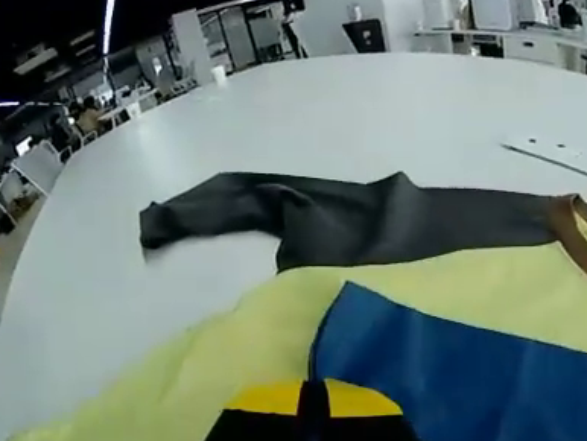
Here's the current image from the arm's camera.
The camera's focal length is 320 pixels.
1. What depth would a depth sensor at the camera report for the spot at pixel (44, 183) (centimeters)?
83.4 cm
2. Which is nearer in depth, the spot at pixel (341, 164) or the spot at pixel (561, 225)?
the spot at pixel (561, 225)
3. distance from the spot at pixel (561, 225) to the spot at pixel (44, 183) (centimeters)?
122.4 cm
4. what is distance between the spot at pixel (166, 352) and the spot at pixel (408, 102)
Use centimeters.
46.1 cm
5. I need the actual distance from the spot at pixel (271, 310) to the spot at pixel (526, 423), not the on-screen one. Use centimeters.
14.3 cm
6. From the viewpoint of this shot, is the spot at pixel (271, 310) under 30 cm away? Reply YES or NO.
YES
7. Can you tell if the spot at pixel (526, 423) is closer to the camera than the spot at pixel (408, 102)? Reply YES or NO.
YES
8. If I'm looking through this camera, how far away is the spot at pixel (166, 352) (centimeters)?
17.2 cm
